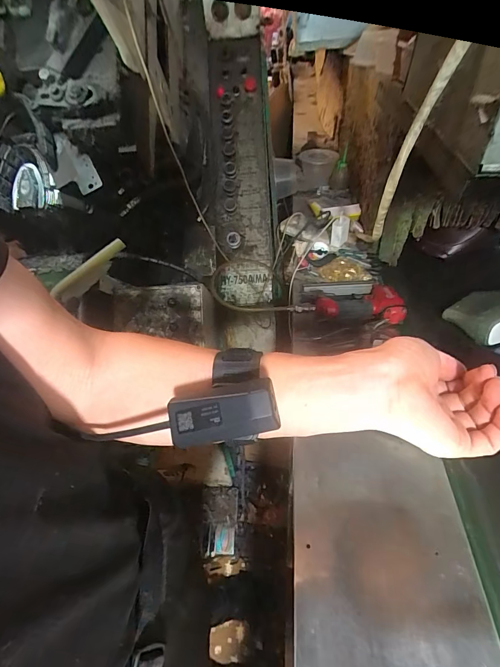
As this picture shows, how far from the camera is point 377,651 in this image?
376 mm

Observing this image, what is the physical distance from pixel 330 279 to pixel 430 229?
27.5 cm

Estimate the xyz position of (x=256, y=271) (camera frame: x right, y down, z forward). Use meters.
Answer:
(0.026, -0.233, 1.279)

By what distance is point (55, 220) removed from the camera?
32.71 inches

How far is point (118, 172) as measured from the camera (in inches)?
28.81

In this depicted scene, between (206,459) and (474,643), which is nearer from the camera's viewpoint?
(474,643)

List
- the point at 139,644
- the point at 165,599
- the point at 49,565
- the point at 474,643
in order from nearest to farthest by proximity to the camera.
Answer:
the point at 49,565 < the point at 139,644 < the point at 165,599 < the point at 474,643

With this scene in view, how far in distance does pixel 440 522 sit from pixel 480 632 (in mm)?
106

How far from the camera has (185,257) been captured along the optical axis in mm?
1172

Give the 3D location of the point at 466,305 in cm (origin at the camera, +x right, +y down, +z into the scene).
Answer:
(48.0, -6.2, 75.3)

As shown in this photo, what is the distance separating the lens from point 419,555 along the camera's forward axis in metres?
0.427

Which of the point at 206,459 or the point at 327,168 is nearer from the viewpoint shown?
the point at 206,459

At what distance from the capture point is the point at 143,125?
82.7 cm

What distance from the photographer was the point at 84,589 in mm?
205

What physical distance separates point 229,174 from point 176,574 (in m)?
1.787

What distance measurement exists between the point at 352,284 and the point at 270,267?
0.459 metres

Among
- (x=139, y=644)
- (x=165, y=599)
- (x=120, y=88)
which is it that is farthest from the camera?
(x=120, y=88)

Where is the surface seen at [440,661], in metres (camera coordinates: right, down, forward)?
(0.204, 0.352, 0.364)

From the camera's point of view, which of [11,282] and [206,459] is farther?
[206,459]

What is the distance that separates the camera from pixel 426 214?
80.6cm

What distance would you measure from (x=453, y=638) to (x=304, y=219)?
106.5 cm

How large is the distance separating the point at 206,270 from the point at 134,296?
35.3 cm

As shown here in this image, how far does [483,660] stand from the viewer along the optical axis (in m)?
0.356
